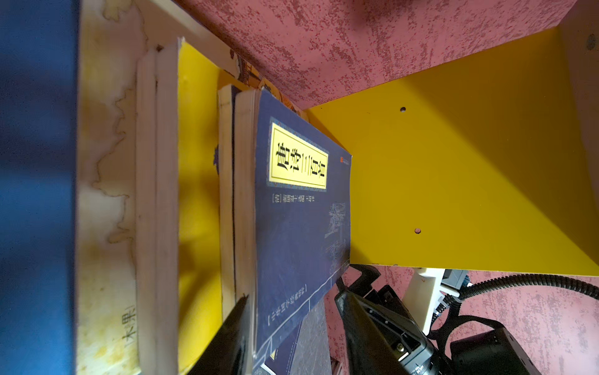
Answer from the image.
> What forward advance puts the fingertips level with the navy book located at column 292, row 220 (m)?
0.052 metres ahead.
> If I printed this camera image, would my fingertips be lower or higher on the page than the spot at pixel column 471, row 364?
In the camera image, the fingertips appear higher than the spot at pixel column 471, row 364.
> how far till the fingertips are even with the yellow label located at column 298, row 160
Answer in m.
0.077 metres from the fingertips.
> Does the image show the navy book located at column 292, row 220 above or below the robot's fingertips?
In the image, the navy book located at column 292, row 220 is above the robot's fingertips.
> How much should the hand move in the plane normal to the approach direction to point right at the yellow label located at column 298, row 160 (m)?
The gripper should go 0.003 metres to the right and 0.037 metres up.
